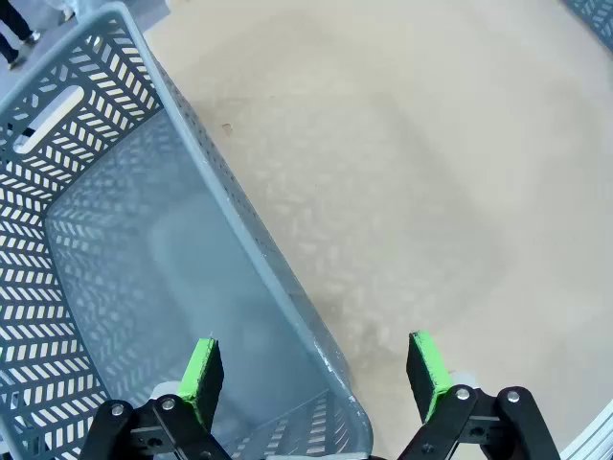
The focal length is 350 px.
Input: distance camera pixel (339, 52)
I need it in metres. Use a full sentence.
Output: Along the camera's viewing axis, pixel (339, 52) is 0.281 metres out.
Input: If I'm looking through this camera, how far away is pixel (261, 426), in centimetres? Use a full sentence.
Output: In this image, the depth of pixel (261, 426) is roughly 23.1 centimetres.
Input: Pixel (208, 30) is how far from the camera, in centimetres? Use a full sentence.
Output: Looking through the camera, pixel (208, 30) is about 30.8 centimetres away.
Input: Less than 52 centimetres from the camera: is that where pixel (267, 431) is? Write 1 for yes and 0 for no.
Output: 1
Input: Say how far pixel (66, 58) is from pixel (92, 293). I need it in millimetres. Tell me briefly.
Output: Straight-line distance, pixel (66, 58) to pixel (92, 293): 201 millimetres.
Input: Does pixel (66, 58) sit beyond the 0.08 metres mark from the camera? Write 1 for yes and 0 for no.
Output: 1
